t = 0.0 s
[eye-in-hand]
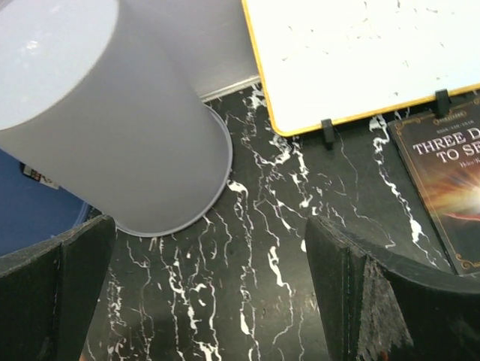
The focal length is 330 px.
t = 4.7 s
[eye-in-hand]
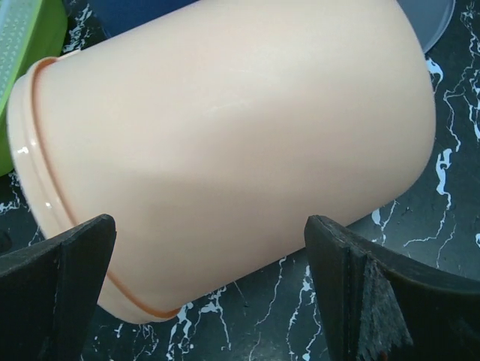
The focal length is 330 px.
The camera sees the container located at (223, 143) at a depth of eighteen centimetres.
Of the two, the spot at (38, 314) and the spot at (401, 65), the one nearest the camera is the spot at (38, 314).
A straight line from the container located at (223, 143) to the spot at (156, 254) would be eight centimetres long.
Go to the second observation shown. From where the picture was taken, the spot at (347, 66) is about nineteen centimetres away.
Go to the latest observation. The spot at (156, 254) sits nineteen centimetres from the camera.
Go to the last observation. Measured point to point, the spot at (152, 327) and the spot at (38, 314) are thirty-two centimetres apart.
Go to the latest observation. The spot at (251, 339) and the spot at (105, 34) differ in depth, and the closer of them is the spot at (251, 339).
